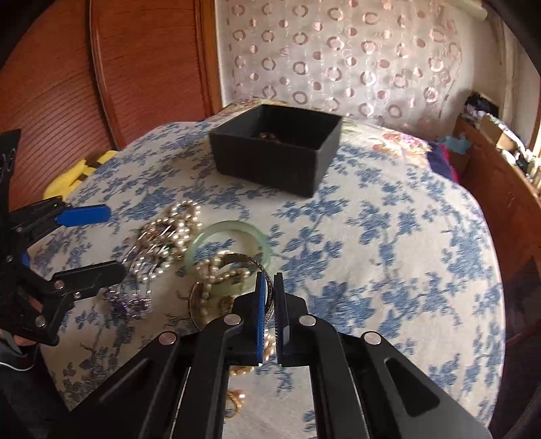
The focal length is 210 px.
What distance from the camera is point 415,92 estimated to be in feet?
4.045

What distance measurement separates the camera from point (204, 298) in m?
0.144

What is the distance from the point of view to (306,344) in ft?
0.233

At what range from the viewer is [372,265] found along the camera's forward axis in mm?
159

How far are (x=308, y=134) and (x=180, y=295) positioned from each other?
10.25 inches

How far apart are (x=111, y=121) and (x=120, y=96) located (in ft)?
0.414

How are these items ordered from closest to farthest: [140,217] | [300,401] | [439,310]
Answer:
1. [300,401]
2. [439,310]
3. [140,217]

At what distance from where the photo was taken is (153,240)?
177 mm

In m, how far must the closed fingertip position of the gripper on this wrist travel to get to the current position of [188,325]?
0.070

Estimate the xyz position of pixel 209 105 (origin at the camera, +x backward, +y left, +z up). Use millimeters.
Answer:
(-1216, 413, 843)

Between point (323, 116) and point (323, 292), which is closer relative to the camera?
point (323, 292)

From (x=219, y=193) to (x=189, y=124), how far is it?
0.287 meters

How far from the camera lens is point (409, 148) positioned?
3.039ft

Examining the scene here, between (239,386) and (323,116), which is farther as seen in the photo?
(323,116)

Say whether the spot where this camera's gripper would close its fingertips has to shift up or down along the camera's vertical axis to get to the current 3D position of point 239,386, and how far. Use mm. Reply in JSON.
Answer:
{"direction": "down", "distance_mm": 65}

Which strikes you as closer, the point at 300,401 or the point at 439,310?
the point at 300,401

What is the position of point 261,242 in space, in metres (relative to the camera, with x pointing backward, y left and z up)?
(-0.180, 0.007, -0.013)

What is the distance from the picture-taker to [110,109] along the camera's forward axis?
0.592m

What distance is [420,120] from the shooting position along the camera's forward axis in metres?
1.391

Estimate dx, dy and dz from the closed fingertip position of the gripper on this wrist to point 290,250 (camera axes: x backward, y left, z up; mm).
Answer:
(-44, -16, 17)

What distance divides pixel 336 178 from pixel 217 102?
7.830ft

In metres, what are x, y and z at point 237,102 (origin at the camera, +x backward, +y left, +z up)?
(-1.272, 0.223, 0.884)

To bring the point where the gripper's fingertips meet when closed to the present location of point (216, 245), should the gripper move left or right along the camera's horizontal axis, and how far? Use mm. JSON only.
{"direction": "left", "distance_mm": 47}

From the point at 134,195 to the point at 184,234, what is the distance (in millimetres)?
133

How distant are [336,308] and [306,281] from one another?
0.032m

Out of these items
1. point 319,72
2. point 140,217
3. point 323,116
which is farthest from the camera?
point 319,72

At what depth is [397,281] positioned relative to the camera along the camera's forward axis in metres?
0.147
